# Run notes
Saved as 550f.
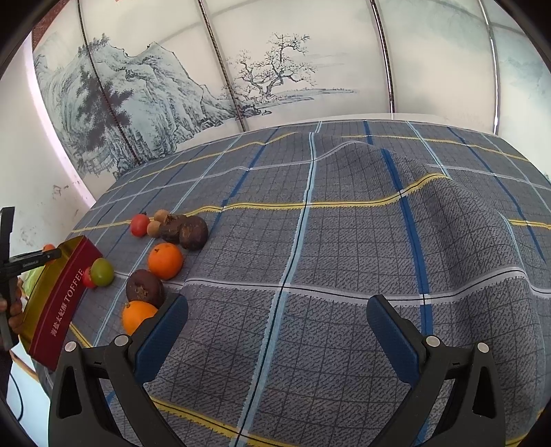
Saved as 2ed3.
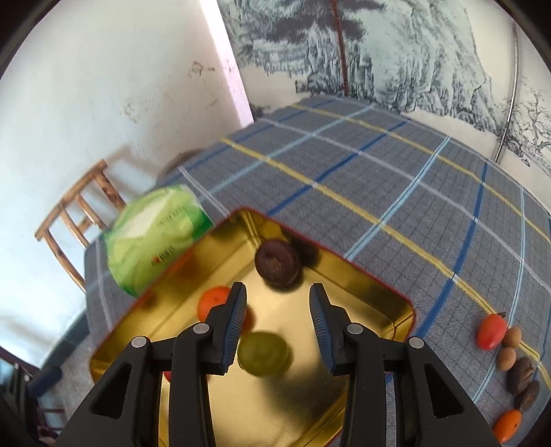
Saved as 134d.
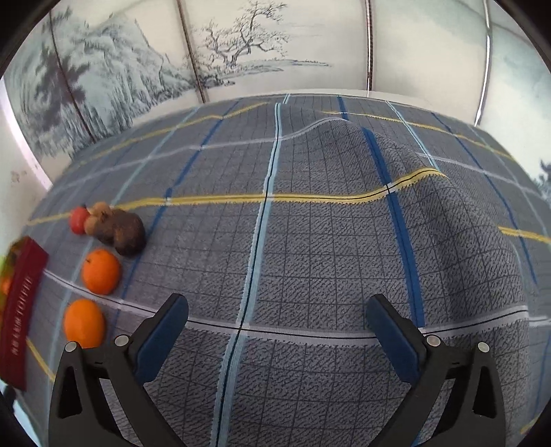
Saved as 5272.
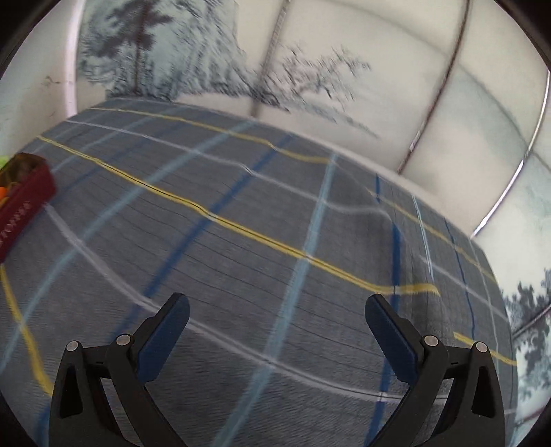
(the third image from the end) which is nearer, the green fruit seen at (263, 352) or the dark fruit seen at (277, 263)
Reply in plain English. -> Going with the green fruit.
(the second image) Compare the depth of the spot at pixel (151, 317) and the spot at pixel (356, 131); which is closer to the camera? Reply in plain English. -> Going with the spot at pixel (151, 317).
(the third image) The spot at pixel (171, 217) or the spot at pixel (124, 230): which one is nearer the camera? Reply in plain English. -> The spot at pixel (124, 230) sits closer.
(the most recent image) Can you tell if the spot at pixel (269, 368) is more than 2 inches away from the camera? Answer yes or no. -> Yes.
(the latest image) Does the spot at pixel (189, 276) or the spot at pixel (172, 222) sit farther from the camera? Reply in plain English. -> My answer is the spot at pixel (172, 222).
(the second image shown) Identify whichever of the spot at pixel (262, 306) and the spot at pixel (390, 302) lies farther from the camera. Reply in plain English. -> The spot at pixel (262, 306) sits farther back.
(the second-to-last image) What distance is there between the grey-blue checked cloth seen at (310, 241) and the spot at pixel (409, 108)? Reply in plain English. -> Just about 15.4 inches.
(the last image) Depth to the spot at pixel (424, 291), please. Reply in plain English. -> Estimated at 6.4 inches.
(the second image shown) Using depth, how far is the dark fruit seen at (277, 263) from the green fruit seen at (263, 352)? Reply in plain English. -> I get 2.9 inches.
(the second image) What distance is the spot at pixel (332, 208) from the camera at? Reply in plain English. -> Approximately 9.3 inches.
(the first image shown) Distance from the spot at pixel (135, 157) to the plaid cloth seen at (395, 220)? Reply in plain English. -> approx 37.5 inches
